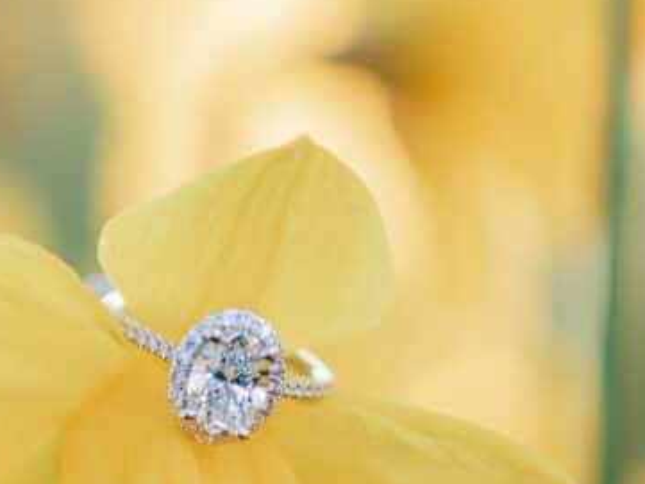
The diamond engagement ring is at a depth of 9.1 inches.
The camera depth at the surface at (x=9, y=424) is 9.0 inches.
The range from the camera to the daffodil petal near (x=411, y=470) is 9.4 inches.
From the viewpoint of this photo, the surface at (x=497, y=59) is 16.8 inches away.
Going straight from the daffodil petal near (x=411, y=470) to the diamond engagement ring near (x=227, y=370) covers 0.7 inches.
The range from the camera to the surface at (x=506, y=472) is 9.4 inches.
The camera sees the surface at (x=492, y=247) at a depth of 17.6 inches.
Going straight from the surface at (x=506, y=472) to the surface at (x=492, y=247) covers 8.4 inches.
